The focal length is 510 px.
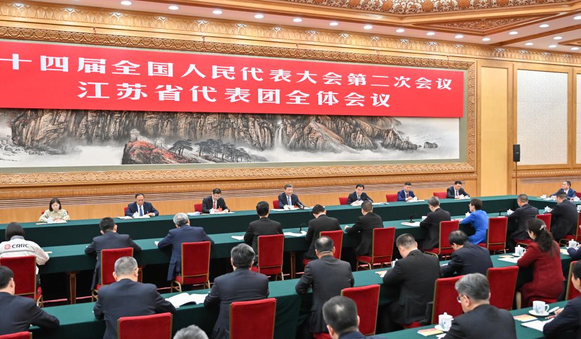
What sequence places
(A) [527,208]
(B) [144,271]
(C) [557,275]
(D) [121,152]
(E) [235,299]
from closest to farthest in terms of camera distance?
1. (E) [235,299]
2. (C) [557,275]
3. (B) [144,271]
4. (A) [527,208]
5. (D) [121,152]

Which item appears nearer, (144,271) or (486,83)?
(144,271)

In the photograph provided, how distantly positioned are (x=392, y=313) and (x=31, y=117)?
25.3 feet

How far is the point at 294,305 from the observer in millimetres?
4125

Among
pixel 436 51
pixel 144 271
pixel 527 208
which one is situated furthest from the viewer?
pixel 436 51

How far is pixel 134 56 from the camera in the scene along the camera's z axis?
32.5 ft

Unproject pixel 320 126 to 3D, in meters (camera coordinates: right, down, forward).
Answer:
(0.71, -1.01, 11.80)

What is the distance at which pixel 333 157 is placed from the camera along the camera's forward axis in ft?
39.1

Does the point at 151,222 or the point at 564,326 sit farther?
the point at 151,222

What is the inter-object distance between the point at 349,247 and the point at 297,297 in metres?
3.26

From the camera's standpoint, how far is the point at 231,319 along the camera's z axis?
11.4 ft

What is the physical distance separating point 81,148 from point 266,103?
391 centimetres

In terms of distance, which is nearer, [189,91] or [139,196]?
[139,196]

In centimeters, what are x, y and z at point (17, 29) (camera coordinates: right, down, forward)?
(-486, -251, 902)

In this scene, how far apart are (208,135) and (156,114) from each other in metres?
1.15

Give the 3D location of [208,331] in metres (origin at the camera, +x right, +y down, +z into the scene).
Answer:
(-0.64, 1.26, 3.94)

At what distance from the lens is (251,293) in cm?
378

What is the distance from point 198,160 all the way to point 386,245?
511 cm

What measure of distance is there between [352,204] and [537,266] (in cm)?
536

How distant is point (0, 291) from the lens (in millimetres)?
3180

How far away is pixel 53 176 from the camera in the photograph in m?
9.34

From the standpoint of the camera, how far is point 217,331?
3686 mm

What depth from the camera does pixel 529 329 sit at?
3.32 metres
